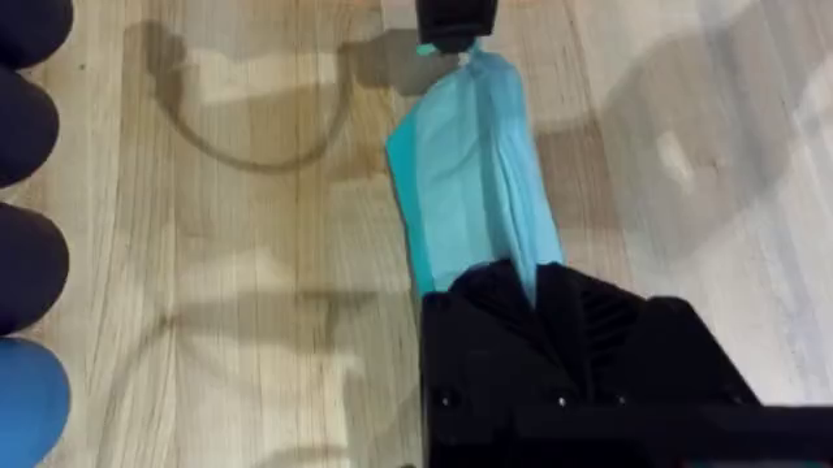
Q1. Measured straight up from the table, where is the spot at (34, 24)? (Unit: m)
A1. 0.019 metres

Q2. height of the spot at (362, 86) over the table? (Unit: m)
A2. 0.000 metres

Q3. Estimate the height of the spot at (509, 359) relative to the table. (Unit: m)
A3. 0.170 metres

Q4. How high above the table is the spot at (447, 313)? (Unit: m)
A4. 0.155 metres

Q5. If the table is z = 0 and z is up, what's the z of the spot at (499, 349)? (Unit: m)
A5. 0.166 metres

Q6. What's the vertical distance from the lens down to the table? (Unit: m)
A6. 0.282 metres

